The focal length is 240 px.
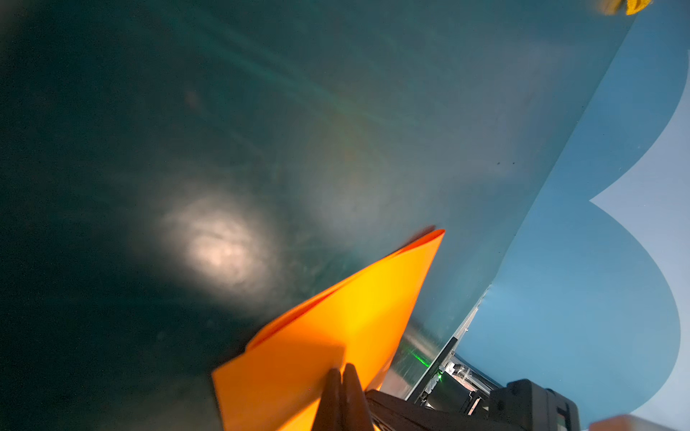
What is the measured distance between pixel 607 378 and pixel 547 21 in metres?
0.72

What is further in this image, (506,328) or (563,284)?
(506,328)

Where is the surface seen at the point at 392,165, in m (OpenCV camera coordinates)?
(0.013, -0.015, 0.061)

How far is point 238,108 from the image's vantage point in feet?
0.10

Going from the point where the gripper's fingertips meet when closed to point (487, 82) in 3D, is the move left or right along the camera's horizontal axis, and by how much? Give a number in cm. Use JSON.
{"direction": "right", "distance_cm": 4.9}

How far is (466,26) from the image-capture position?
57mm

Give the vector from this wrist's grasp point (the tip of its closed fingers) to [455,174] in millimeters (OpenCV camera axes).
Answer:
(46, -72, 2)

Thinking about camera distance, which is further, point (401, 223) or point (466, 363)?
point (466, 363)

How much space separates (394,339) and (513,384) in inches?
3.38

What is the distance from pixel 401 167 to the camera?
6.4cm

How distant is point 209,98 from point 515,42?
101 mm

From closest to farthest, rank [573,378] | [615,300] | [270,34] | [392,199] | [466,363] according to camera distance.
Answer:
[270,34] → [392,199] → [615,300] → [573,378] → [466,363]

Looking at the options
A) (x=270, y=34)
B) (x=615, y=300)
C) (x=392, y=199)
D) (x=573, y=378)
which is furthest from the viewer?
(x=573, y=378)

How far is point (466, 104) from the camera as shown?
0.246ft

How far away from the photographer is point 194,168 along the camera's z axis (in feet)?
0.10

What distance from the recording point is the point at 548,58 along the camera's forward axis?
0.12m

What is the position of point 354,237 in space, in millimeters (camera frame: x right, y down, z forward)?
(3, 2, 63)

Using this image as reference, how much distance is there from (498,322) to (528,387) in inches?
22.24

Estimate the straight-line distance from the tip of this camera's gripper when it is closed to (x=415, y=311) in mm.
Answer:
72

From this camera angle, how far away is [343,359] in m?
0.09

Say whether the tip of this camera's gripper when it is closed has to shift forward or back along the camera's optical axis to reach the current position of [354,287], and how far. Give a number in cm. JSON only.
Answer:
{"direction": "back", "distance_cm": 1.9}

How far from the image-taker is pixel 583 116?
0.39m

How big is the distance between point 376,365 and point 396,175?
105mm

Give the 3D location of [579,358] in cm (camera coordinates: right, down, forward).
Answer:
(51.8, 26.0, 52.1)

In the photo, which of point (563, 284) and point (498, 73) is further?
point (563, 284)

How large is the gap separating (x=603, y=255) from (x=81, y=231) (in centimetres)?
66.0

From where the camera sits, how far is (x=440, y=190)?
0.09m
